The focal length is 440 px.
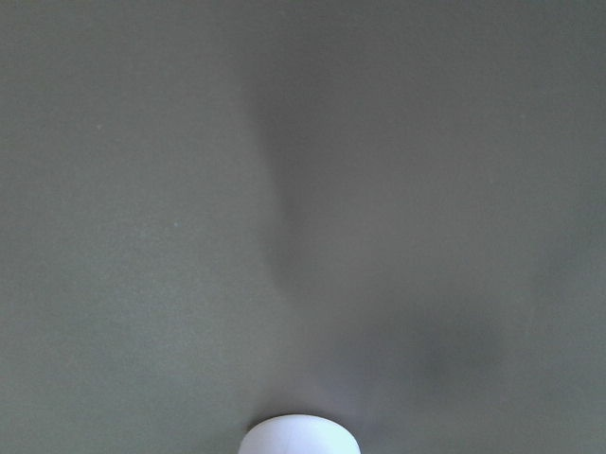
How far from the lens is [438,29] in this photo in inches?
4.16

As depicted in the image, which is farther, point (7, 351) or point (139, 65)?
point (7, 351)

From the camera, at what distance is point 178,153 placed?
12.7 centimetres

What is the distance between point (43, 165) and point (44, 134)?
0.035ft

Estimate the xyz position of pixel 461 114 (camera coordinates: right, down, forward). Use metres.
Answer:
(0.042, -0.031, 0.117)

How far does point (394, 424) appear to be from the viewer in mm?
202

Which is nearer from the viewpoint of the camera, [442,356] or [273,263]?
[273,263]

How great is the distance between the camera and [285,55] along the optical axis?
0.110 metres

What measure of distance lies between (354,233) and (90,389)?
0.462ft

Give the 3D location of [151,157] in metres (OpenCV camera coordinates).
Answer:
(-0.044, -0.021, 0.128)

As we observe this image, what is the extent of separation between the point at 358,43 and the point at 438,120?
0.030m

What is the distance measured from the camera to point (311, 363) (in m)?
0.179

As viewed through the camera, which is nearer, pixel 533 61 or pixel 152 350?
pixel 533 61

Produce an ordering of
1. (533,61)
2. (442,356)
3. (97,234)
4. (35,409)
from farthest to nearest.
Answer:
1. (35,409)
2. (442,356)
3. (97,234)
4. (533,61)

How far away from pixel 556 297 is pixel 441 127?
80mm

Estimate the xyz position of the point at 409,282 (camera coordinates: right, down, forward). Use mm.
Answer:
(37, 18, 152)

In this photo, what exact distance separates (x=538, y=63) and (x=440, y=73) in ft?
0.078

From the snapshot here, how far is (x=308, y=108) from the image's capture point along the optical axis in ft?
0.386

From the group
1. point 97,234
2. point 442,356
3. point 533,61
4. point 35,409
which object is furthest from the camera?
point 35,409

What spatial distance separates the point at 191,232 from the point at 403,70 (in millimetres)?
80

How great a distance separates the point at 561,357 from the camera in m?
0.172

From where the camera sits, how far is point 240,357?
178 millimetres

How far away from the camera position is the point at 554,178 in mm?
127
